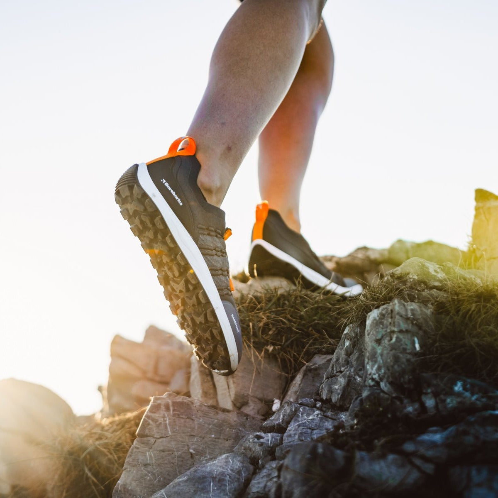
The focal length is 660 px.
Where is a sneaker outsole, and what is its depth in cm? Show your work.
Position in the image: (174, 273)
Edges: (123, 173), (226, 373)
Size in pixels = √((226 - 123)² + (373 - 173)²) = 225 px
Actual size ≈ 25.2 cm
Depth = focal length × actual size / size in pixels = 660 × 25.2 / 225 = 73.9 cm
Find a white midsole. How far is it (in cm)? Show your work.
Position in the image: (192, 259)
Edges: (142, 164), (237, 364)
Size in pixels = √((237 - 142)² + (364 - 164)²) = 221 px
Actual size ≈ 24.6 cm
Depth = focal length × actual size / size in pixels = 660 × 24.6 / 221 = 73.5 cm
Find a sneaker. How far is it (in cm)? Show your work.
Position in the image: (185, 250)
Edges: (153, 161), (229, 374)
Size in pixels = √((229 - 153)² + (374 - 161)²) = 226 px
Actual size ≈ 25.4 cm
Depth = focal length × actual size / size in pixels = 660 × 25.4 / 226 = 74.2 cm
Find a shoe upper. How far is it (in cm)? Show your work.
Position in the image: (198, 222)
Edges: (169, 157), (240, 355)
Size in pixels = √((240 - 169)² + (355 - 157)²) = 210 px
Actual size ≈ 23.8 cm
Depth = focal length × actual size / size in pixels = 660 × 23.8 / 210 = 74.8 cm
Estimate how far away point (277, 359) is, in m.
0.88
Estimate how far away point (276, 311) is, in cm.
91.2
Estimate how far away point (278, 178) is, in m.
1.05
